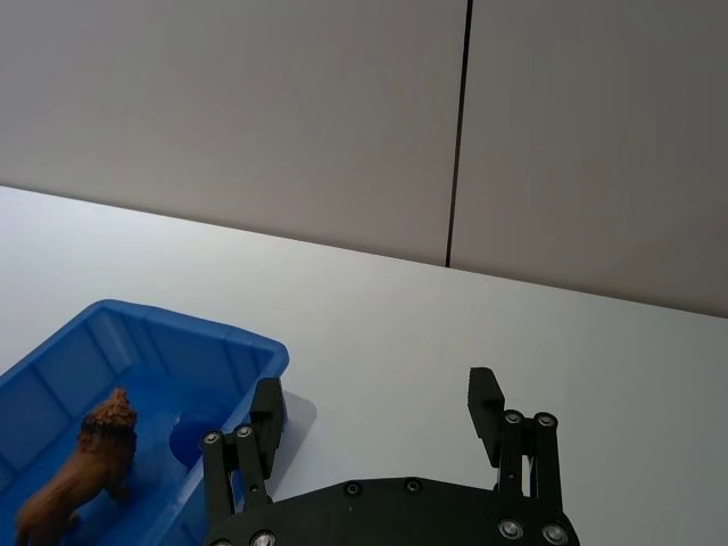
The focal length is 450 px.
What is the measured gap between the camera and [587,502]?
0.943 ft

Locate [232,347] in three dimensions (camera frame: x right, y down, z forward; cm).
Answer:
(-9.4, 5.4, 32.4)

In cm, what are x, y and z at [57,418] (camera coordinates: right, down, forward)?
(-23.0, 10.9, 33.4)

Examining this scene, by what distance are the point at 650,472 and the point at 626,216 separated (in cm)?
21.4

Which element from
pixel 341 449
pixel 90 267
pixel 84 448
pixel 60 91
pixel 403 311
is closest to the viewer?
pixel 84 448

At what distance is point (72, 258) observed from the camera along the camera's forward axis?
0.545m

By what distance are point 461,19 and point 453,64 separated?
3.4 centimetres

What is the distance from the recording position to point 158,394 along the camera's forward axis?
36.7 cm

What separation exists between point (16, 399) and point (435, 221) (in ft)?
1.267

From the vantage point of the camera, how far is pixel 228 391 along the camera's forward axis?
0.361 meters

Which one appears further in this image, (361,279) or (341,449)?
(361,279)

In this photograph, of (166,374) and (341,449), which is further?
(166,374)

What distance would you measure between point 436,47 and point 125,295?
40.1 centimetres

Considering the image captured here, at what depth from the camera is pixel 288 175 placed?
1.689 ft

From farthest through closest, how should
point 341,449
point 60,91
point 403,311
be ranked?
point 60,91
point 403,311
point 341,449

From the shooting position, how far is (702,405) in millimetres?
340

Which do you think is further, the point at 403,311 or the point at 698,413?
the point at 403,311

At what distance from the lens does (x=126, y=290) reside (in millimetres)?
490

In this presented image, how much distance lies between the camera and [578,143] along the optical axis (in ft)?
1.245

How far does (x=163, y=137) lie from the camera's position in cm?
55.1

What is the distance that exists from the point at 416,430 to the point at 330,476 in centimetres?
7.2

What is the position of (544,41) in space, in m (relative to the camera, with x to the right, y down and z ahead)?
(0.142, -0.181, 0.347)

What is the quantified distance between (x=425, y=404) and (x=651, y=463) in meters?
0.159
